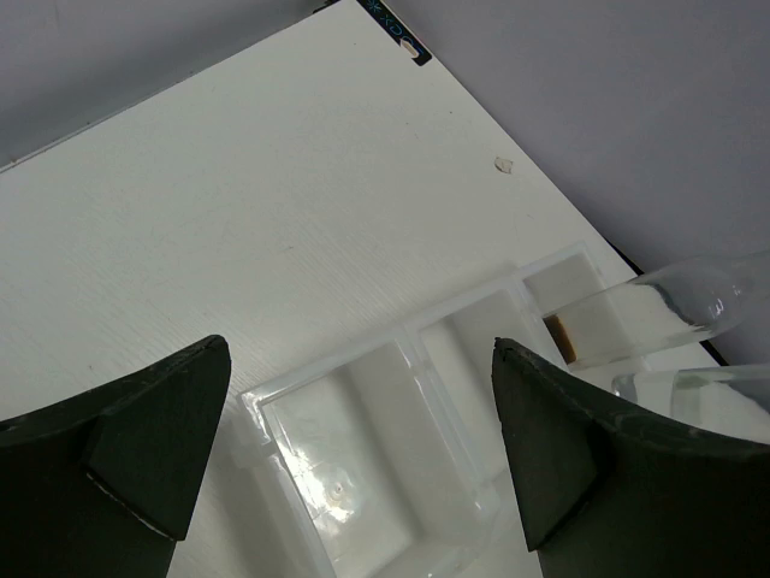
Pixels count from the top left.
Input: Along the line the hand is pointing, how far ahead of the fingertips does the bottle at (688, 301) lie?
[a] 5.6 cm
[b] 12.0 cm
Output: b
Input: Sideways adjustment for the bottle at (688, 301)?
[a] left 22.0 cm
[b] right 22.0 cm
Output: b
